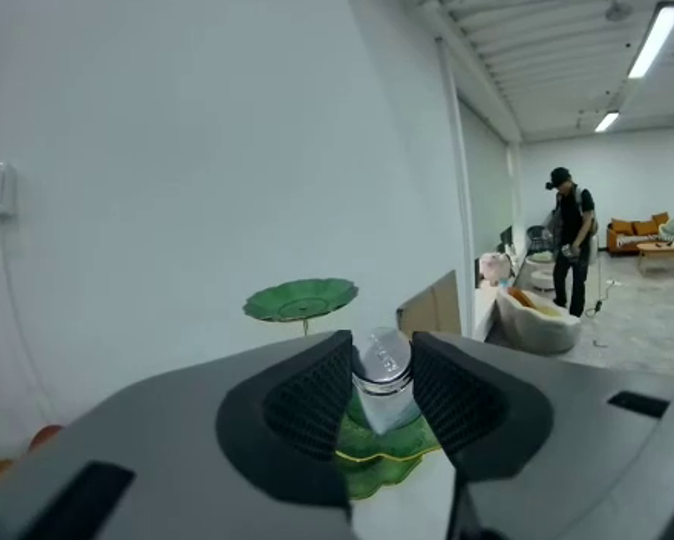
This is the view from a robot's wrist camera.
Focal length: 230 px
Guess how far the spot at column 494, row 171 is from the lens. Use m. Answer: Approximately 2.714 meters.
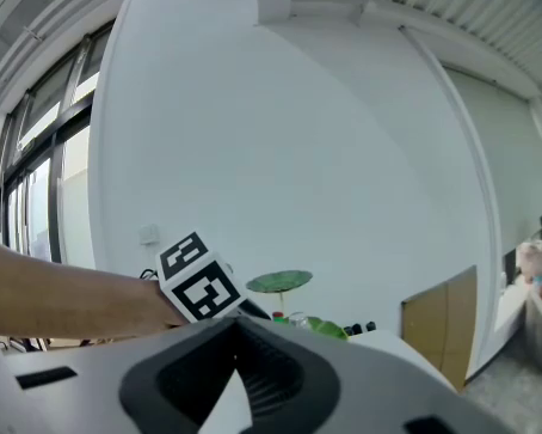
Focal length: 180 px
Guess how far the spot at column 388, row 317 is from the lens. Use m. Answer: Approximately 0.713 meters.
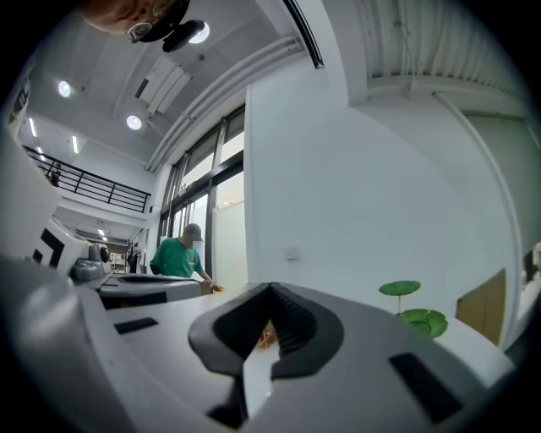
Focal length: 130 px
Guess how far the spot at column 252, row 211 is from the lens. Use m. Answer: Approximately 1.063 meters.
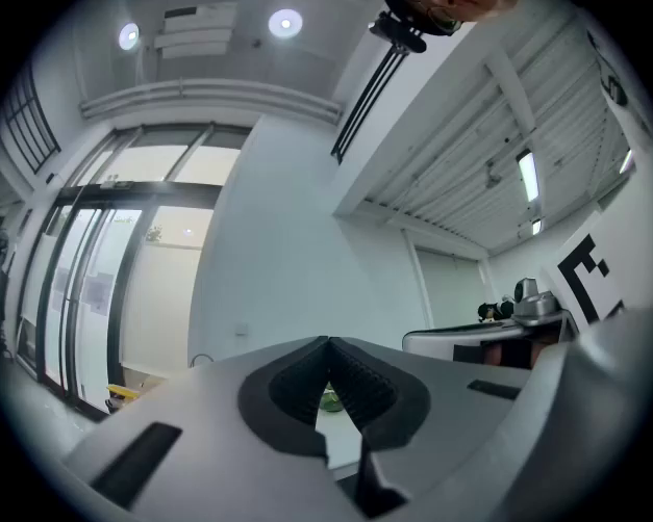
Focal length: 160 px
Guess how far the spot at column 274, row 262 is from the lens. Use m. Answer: Approximately 1.260 meters.
